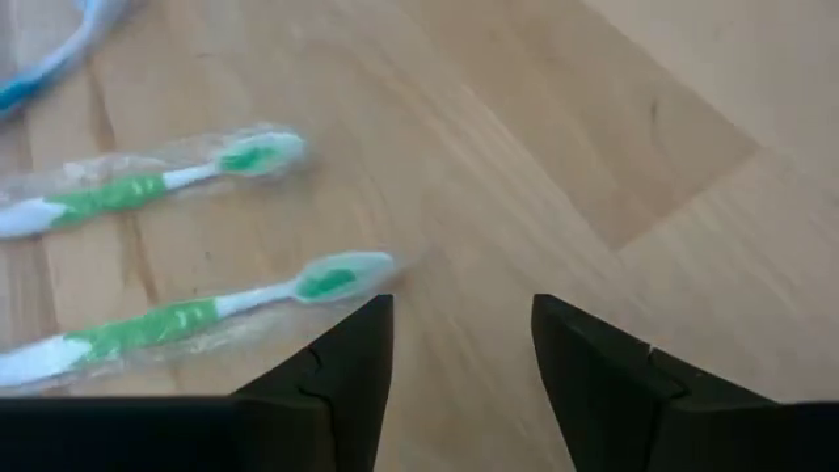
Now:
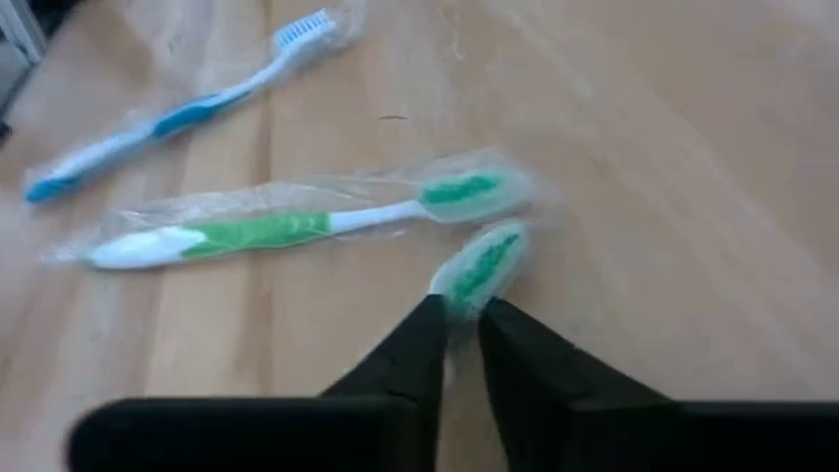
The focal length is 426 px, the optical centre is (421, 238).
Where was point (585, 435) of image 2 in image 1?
on the gripper
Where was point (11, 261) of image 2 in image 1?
out of view
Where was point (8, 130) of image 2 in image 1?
out of view
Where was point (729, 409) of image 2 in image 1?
on the gripper
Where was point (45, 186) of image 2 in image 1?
out of view
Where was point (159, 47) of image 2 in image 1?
[18, 44]
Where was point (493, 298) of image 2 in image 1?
on the gripper
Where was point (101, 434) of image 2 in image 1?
on the gripper
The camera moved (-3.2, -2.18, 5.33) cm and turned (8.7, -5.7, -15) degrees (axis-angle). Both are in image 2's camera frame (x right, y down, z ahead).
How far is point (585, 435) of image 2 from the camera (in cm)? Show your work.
Same point in image 1: it moves with the camera, so can't triangulate
Estimated depth ≈ 5.2 cm
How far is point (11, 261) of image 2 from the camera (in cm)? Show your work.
Same point in image 1: out of view, so can't triangulate
Estimated depth ≈ 16.7 cm
